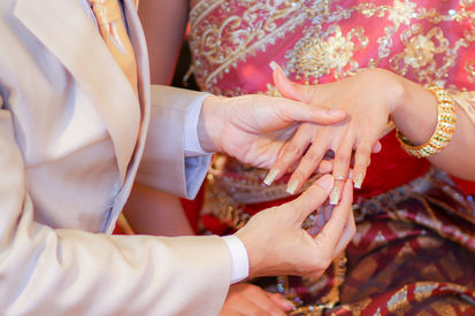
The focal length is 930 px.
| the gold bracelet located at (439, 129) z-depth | 959 mm |
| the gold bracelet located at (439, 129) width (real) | 70 mm |
